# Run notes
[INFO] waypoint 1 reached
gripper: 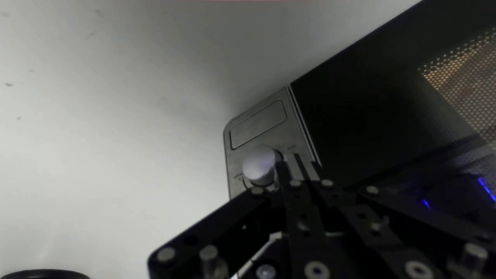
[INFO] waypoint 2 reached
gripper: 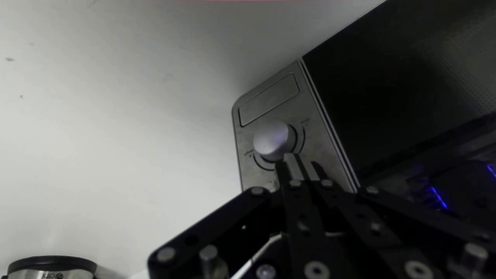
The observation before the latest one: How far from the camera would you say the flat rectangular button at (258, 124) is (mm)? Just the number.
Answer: 240
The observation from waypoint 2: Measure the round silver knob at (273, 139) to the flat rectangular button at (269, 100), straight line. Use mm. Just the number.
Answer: 50
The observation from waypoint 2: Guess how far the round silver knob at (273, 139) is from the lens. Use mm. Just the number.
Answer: 193
